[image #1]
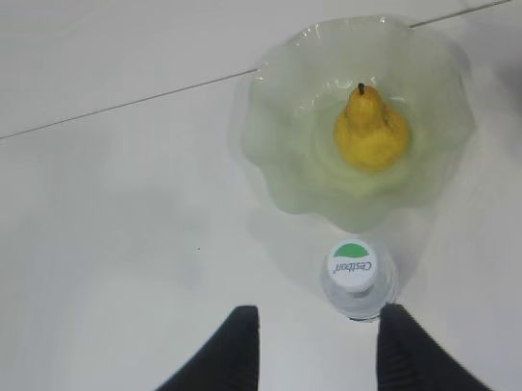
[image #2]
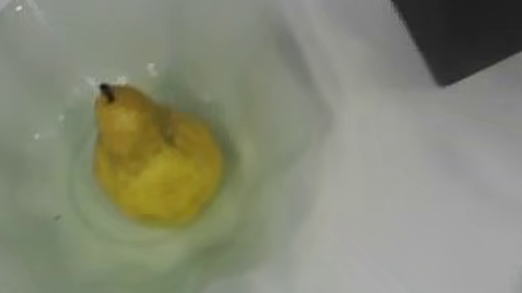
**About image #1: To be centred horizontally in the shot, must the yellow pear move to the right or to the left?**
left

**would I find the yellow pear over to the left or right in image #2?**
left

